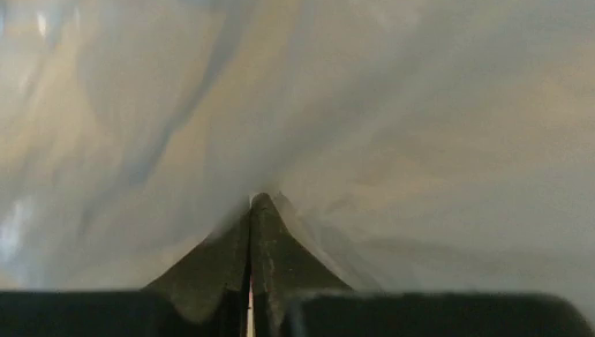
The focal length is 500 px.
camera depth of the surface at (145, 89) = 16.3 centimeters
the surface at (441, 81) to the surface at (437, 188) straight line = 3.4 centimeters
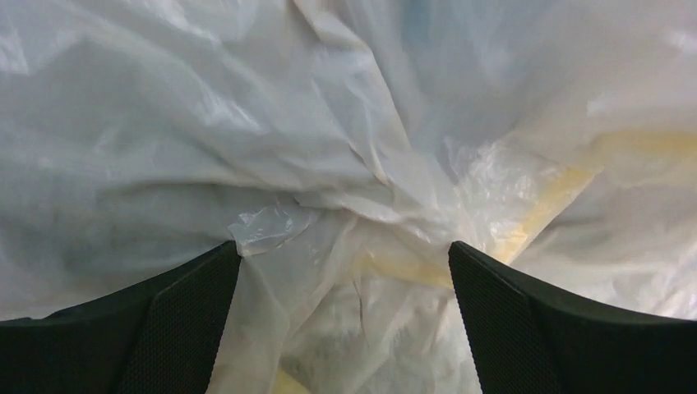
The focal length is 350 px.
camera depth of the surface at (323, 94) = 14.6 centimeters
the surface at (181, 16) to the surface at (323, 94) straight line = 6.0 centimeters
